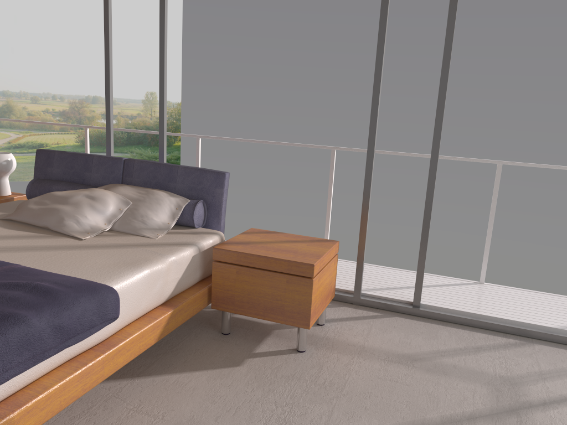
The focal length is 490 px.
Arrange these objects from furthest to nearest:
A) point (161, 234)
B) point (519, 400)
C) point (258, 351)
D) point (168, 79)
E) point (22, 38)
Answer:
point (168, 79) > point (22, 38) > point (161, 234) > point (258, 351) > point (519, 400)

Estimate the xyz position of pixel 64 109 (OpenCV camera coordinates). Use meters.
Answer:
(-9.38, -4.40, 21.03)

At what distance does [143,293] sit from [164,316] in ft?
0.62

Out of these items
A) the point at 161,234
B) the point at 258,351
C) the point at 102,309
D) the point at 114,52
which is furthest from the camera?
the point at 114,52

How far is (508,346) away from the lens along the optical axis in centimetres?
311

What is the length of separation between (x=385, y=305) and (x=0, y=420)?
2.53 meters

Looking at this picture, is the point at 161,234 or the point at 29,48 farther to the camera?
the point at 29,48

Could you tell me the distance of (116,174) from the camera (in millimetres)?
3634

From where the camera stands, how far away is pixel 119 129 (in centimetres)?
499

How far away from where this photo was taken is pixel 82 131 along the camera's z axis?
70.8ft

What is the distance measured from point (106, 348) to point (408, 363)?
1652 millimetres

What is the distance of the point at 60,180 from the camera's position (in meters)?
3.80

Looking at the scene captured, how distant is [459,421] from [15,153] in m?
22.0

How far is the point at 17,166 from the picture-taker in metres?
20.6

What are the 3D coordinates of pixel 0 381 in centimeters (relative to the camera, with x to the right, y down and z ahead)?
(-96, 58, 167)

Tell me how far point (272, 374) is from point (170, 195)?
1376 millimetres

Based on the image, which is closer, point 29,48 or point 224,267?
point 224,267

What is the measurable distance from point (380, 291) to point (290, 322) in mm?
1139

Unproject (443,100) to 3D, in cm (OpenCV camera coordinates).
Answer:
(104, -73, 320)

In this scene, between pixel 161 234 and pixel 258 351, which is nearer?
pixel 258 351

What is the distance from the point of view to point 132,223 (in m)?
3.08

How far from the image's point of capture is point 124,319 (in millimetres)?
2327

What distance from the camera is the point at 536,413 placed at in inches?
95.0
